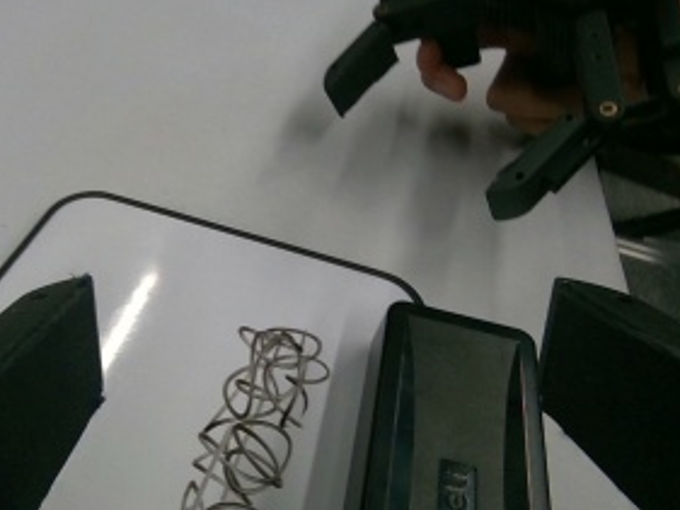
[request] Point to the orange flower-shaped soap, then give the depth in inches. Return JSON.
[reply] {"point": null, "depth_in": null}
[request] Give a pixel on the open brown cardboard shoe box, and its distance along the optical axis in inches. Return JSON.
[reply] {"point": null, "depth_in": null}
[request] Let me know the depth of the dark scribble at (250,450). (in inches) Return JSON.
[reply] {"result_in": 6.4}
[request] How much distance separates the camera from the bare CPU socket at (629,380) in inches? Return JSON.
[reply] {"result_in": null}
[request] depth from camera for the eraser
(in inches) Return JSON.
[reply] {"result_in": 5.8}
